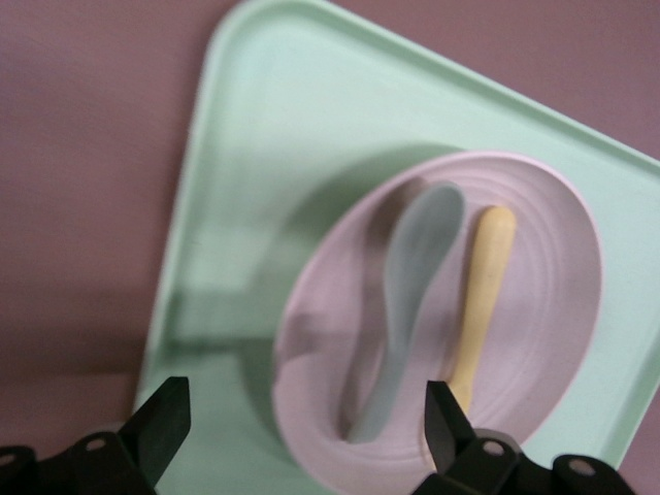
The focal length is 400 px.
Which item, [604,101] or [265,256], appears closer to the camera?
[265,256]

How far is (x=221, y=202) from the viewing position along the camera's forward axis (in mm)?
167

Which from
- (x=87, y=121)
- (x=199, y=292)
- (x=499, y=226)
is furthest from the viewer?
(x=499, y=226)

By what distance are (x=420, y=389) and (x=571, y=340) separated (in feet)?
0.335

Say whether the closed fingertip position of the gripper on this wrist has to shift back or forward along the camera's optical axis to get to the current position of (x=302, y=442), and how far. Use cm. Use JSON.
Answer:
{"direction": "forward", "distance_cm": 3.1}

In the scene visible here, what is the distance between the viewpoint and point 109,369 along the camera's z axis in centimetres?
17.1

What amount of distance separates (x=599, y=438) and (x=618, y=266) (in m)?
0.153

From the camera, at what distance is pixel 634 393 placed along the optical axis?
31.9 centimetres

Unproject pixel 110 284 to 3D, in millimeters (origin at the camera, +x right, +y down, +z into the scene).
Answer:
(-91, 13, 162)

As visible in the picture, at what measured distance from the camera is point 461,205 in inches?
7.22

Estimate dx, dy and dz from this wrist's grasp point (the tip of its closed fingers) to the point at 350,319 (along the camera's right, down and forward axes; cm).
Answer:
(1.9, -2.9, 3.2)

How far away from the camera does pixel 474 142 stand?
0.204 metres

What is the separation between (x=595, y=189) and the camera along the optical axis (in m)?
0.243

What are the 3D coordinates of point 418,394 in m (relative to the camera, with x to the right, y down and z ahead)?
(0.048, 0.080, 0.225)

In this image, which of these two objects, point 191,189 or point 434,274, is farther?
point 434,274

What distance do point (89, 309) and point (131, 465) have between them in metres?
0.088

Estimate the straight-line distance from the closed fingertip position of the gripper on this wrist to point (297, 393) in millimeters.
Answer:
32

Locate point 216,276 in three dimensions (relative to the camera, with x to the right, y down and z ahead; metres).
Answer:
(-0.051, 0.011, 0.174)

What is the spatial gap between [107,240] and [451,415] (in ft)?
0.464

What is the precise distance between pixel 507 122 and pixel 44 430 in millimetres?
260

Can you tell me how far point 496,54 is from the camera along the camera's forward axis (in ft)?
0.639

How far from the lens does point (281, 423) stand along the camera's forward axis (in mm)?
186

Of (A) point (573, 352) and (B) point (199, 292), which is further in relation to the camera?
(A) point (573, 352)

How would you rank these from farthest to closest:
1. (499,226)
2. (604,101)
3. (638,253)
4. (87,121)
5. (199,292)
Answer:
(638,253)
(604,101)
(499,226)
(199,292)
(87,121)

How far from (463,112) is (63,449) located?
0.788ft

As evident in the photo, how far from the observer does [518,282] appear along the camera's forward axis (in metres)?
0.226

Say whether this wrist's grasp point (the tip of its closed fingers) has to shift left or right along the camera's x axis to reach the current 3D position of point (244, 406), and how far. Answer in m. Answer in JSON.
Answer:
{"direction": "left", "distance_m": 0.033}
